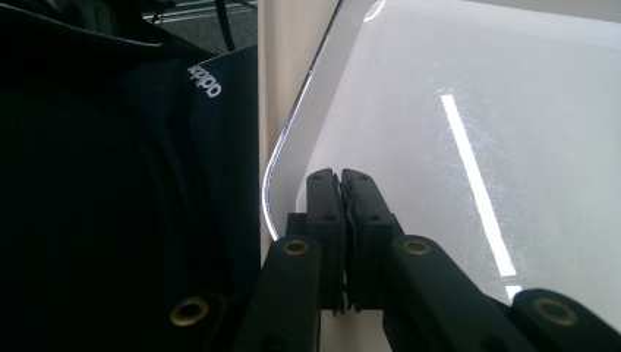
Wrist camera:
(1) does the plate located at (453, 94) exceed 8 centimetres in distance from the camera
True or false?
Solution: True.
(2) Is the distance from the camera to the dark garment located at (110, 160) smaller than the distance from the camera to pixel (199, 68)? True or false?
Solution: True.
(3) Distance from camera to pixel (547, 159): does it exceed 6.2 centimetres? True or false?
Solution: True.
